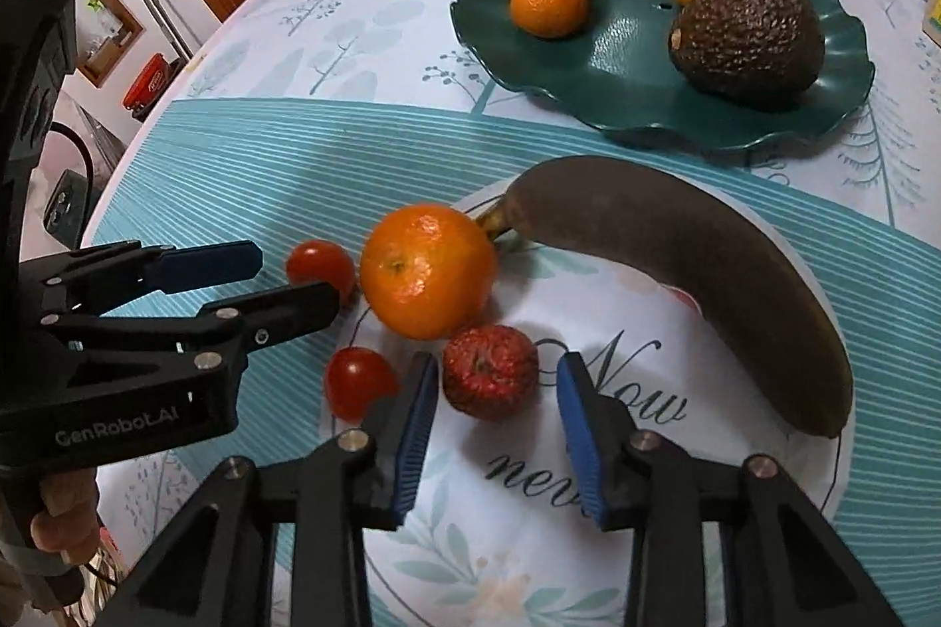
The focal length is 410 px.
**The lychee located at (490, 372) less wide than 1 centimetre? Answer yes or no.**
No

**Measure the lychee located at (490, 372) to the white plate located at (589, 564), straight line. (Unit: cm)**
7.6 centimetres

